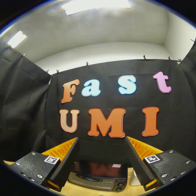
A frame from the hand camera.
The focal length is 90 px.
### I'd like the distance from the camera to the point at x=146, y=133. [m] Round it.
Around 0.60 m.

### Give an estimate of the distance between the point at x=131, y=76 and the point at x=58, y=59. [m] Round it.
Around 2.51 m.

### What distance separates the point at x=110, y=161 from the camera? [m] Round it.
Around 0.59 m.

